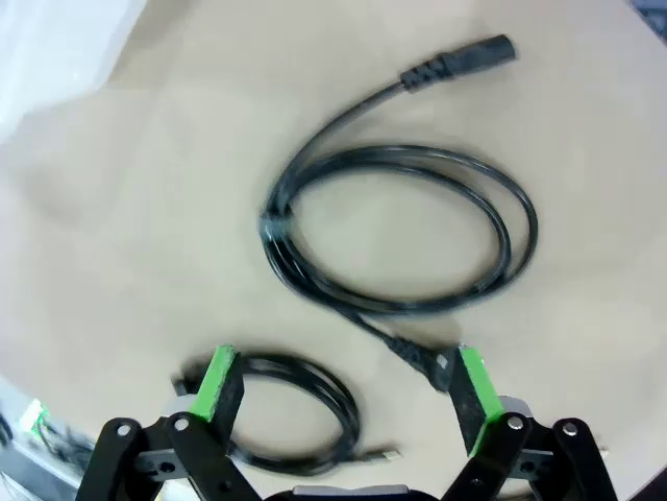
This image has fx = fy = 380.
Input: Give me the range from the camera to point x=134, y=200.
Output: about 23 centimeters
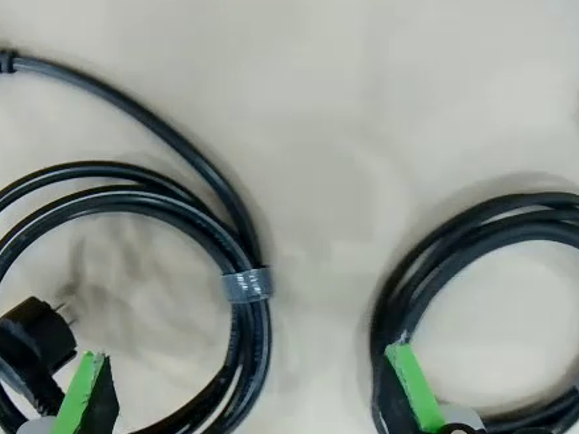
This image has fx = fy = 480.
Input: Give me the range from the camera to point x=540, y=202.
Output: about 17 centimeters
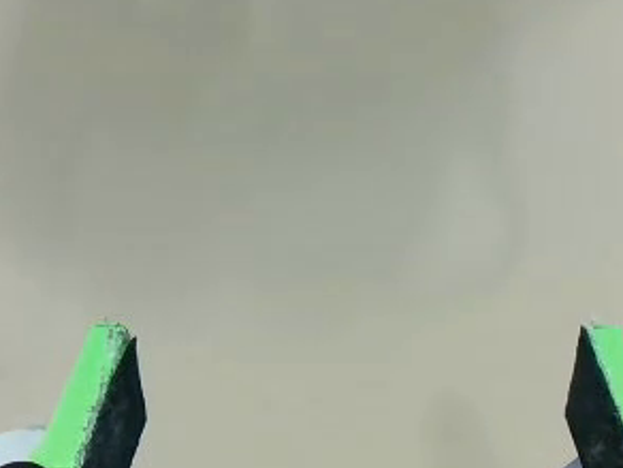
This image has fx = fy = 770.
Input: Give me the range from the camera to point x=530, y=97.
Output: about 35 centimeters
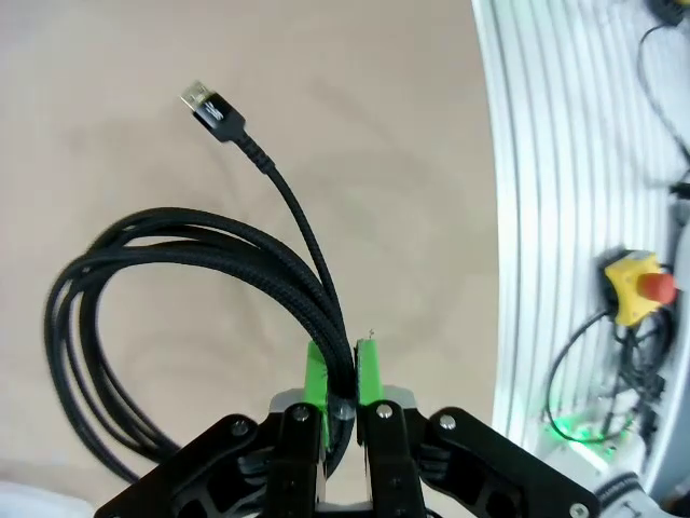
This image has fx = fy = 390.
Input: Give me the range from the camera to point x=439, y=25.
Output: about 23 centimeters
